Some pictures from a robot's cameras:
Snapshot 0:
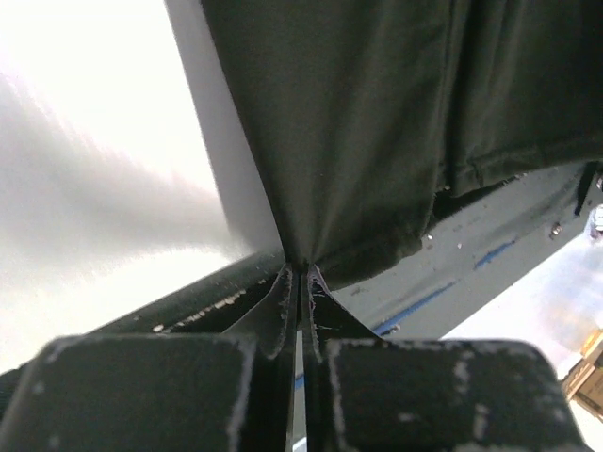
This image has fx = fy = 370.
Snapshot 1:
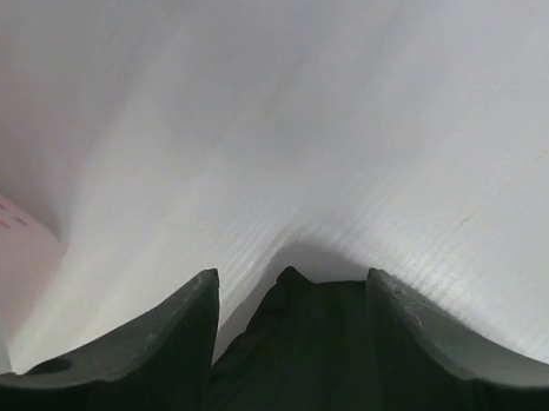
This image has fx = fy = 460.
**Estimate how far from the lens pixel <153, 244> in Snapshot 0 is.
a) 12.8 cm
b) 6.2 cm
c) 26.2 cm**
a

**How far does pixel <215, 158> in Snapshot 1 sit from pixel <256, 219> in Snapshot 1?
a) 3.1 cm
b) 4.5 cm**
a

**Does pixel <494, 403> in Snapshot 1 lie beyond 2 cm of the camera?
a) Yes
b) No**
a

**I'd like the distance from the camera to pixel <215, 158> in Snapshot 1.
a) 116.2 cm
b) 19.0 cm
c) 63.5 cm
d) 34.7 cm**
b

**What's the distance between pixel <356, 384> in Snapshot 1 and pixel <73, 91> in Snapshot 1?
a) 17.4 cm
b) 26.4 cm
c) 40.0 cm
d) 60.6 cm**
a

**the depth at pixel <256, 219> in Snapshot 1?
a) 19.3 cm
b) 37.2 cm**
a

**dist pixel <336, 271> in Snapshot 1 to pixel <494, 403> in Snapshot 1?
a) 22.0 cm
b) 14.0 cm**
b

